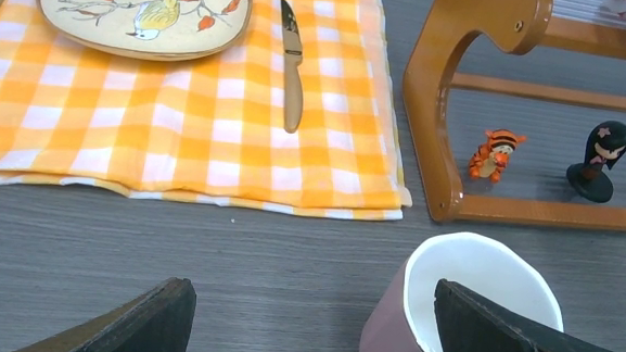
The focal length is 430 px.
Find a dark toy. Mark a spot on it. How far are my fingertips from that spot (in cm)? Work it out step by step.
Where the fingertips would meet: at (313, 292), depth ~ 14.9 cm
Dark toy: at (610, 139), depth ~ 36.7 cm
Ahead = object depth - fingertip depth = 36.7 - 14.9 = 21.8 cm
Right of the fingertips ~ 25.4 cm
Down from the fingertips ~ -10.6 cm
Straight-line distance = sqrt(ahead**2 + right**2 + down**2) = sqrt(21.8**2 + 25.4**2 + (-10.6)**2) = 35.1 cm
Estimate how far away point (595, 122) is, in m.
0.480
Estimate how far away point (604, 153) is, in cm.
38.1
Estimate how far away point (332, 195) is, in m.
0.344
